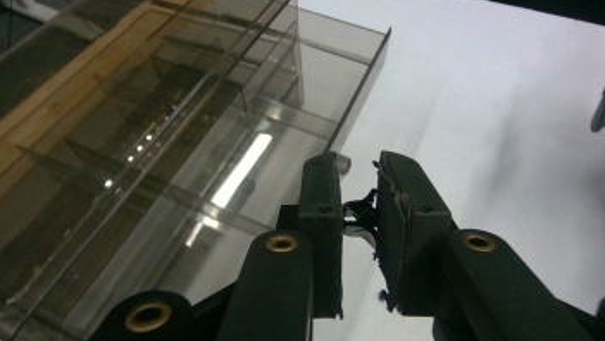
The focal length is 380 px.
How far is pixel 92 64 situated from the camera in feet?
0.919

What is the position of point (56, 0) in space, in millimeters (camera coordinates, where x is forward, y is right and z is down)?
(1547, -986, -681)

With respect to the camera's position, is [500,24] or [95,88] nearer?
[95,88]

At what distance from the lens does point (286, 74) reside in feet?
0.890

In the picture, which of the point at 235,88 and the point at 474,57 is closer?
the point at 235,88

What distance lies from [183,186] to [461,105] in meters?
0.247

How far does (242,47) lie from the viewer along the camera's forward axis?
8.57 inches

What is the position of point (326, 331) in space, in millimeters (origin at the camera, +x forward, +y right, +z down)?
(229, 15, 99)

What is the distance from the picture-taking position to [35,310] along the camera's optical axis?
143 millimetres

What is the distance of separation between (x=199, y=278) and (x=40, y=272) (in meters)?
0.114

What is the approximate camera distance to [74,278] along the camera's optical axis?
0.157 meters

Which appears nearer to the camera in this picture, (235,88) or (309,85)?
(235,88)

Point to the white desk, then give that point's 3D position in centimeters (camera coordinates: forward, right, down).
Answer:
(509, 138), at (30.5, 17.4, -2.7)

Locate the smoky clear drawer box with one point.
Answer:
(130, 147)

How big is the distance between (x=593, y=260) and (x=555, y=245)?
2.5 cm

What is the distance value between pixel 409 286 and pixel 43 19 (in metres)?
1.765

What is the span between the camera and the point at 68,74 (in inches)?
10.47

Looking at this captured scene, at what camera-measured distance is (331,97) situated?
30.6cm

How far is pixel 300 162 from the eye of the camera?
30.0 centimetres
